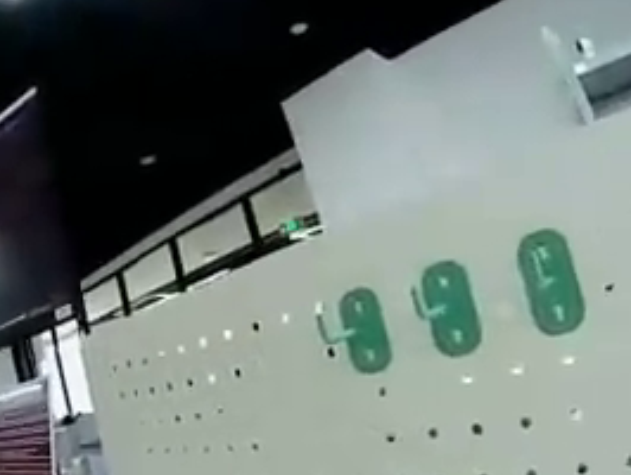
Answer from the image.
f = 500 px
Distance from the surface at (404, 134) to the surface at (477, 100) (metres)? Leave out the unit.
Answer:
0.50
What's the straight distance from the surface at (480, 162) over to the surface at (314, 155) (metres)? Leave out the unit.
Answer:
1.06
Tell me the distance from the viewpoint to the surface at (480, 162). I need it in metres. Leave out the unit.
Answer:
2.68
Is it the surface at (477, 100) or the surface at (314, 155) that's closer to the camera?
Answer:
surface at (477, 100)
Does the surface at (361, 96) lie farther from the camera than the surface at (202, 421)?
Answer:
Yes.
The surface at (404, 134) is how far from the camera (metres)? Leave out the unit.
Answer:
2.91
